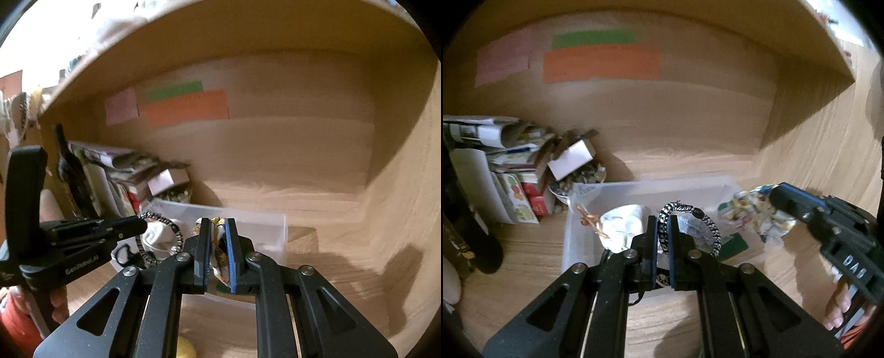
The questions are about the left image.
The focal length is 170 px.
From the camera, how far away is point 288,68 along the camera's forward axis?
0.24 metres

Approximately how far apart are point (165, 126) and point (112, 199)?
0.745ft

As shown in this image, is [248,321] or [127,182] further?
[127,182]

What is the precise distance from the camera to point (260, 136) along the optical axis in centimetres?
32.1

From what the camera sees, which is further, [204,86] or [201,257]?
[204,86]

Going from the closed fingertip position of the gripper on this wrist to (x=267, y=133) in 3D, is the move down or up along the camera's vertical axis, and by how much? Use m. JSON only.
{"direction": "up", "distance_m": 0.133}

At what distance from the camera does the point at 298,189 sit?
0.34 m

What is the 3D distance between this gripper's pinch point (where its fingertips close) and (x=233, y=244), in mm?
43

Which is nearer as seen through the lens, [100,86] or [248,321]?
[248,321]

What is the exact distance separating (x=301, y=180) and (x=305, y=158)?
50 mm

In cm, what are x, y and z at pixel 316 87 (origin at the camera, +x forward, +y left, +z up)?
(23.7, -18.2, 17.4)

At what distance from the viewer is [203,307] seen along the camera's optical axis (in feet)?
0.63

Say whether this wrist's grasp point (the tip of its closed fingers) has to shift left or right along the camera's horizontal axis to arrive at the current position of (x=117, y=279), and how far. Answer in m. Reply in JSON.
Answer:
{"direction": "left", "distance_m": 0.045}

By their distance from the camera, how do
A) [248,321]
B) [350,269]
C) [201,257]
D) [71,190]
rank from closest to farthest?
[201,257], [248,321], [350,269], [71,190]

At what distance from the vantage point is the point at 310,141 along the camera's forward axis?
0.29m

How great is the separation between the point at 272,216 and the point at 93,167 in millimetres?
411

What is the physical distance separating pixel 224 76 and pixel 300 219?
33.8cm

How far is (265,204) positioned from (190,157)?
207 mm

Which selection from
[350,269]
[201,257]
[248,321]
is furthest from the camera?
[350,269]

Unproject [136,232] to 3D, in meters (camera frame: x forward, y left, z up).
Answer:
(0.165, 0.087, -0.055)

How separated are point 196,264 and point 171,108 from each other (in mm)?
358

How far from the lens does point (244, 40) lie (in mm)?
179

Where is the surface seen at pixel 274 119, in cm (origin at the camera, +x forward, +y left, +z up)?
(29.6, -11.0, 12.1)

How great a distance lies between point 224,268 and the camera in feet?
0.33

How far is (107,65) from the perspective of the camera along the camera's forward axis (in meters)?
0.16

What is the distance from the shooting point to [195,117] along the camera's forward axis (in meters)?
0.35

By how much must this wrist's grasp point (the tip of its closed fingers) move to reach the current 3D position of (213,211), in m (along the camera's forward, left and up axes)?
(0.162, 0.006, -0.015)
